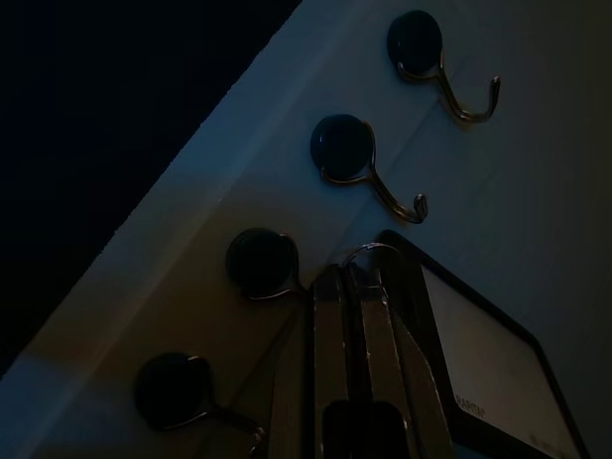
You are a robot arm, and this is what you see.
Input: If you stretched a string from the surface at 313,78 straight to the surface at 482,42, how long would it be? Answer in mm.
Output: 70
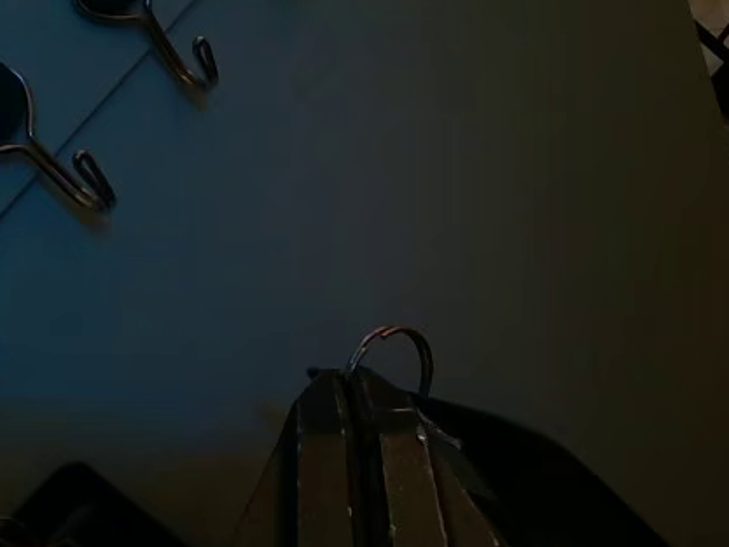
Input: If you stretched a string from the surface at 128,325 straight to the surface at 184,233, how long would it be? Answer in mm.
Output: 27
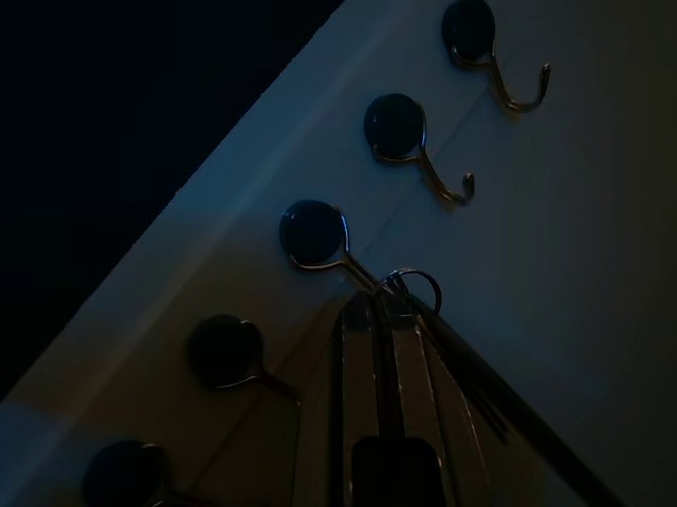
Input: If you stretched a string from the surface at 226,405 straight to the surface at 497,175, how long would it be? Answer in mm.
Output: 110
